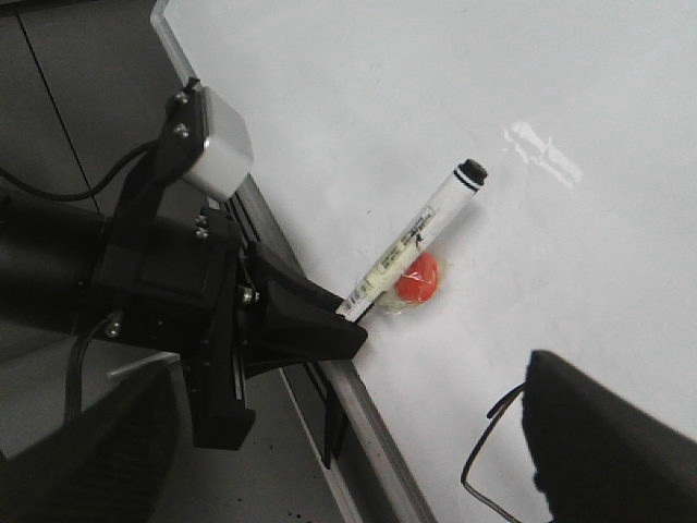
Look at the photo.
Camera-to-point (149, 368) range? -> The range from the camera to point (149, 368) is 10.9 cm.
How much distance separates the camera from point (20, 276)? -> The image puts point (20, 276) at a depth of 21.0 cm.
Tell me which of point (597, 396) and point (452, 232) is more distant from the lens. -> Of point (597, 396) and point (452, 232), the camera is farther from point (452, 232).
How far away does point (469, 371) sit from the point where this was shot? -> The camera is separated from point (469, 371) by 27.0 cm.
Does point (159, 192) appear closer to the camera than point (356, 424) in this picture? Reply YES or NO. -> YES
